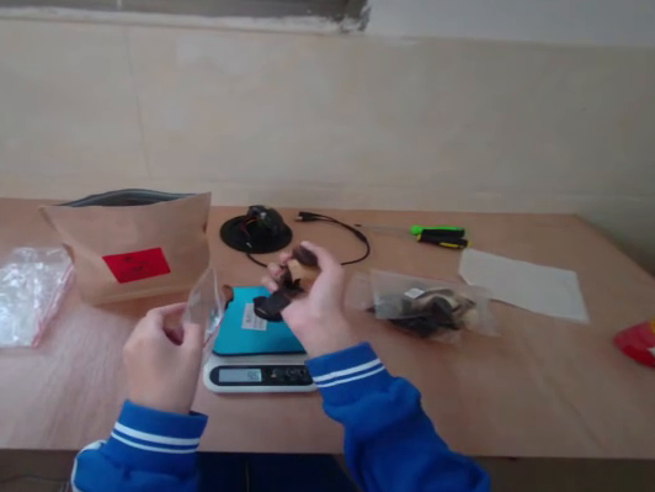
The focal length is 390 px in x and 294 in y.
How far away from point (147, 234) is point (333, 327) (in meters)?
0.229

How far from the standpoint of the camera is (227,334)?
18.27 inches

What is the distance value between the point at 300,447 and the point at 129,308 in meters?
0.300

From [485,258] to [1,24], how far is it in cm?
82.9

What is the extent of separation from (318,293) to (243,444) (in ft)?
0.775

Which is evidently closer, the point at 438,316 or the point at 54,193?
the point at 438,316

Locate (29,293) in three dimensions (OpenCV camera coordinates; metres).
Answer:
(-0.395, 0.086, 0.457)

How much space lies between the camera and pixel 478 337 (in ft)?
1.776

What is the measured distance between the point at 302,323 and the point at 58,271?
1.268 ft

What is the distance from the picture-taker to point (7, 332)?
0.410 m

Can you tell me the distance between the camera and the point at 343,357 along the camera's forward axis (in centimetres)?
33.6

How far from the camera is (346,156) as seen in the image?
69.2cm

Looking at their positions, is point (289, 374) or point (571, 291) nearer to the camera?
point (289, 374)

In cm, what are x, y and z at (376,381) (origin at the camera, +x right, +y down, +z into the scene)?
(3.6, 14.3, 33.1)

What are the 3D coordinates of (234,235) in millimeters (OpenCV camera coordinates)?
(-158, -23, 649)

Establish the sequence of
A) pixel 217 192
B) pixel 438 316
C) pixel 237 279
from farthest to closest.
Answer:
pixel 217 192, pixel 237 279, pixel 438 316

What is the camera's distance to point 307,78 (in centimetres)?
56.1

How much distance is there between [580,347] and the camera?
601mm

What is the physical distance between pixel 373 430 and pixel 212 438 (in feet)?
0.648

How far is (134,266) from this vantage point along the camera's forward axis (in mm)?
430

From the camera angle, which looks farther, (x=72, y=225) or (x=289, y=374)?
(x=289, y=374)

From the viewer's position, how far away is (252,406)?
0.429 m

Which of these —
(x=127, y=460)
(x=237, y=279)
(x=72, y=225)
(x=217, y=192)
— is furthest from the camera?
(x=217, y=192)
